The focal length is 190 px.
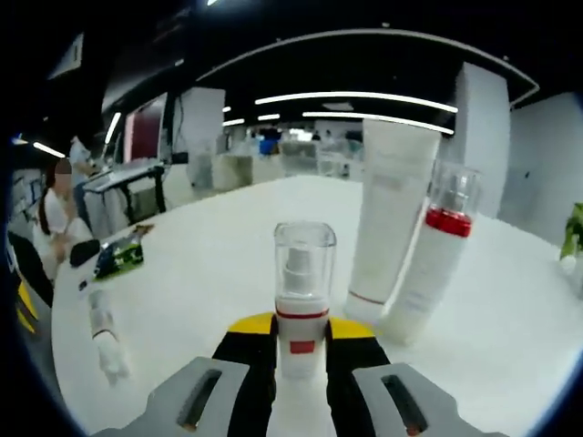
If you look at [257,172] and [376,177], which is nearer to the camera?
[376,177]

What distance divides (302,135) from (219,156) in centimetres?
255.5

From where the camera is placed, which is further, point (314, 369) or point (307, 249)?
point (314, 369)

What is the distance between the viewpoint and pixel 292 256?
0.086m

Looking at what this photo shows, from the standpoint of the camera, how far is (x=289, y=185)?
0.767 metres

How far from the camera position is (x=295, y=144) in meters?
1.770

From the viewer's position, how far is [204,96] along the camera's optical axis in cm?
322.8

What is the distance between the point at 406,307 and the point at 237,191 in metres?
0.639

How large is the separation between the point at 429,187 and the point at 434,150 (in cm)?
2.8

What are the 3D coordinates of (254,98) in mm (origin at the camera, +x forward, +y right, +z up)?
(4181, -1310, 3443)

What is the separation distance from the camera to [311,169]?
73.24 inches

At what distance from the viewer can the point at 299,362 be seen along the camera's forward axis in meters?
0.109

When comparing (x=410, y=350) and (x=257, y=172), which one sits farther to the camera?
(x=257, y=172)

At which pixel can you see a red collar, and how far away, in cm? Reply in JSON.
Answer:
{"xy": [448, 222], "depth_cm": 10.3}

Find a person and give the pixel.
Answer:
[55,214]

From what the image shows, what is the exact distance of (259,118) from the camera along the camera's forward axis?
177.04 inches

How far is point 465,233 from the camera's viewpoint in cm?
9.7

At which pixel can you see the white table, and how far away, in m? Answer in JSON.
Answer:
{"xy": [209, 264], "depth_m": 0.257}

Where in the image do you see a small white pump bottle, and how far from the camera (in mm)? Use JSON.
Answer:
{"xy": [302, 300], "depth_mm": 89}

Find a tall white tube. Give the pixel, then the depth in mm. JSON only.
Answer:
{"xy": [387, 223], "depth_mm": 133}

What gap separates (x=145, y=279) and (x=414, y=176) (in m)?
0.336

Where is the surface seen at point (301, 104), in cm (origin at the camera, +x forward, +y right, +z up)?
(443.5, -5.1, 333.8)
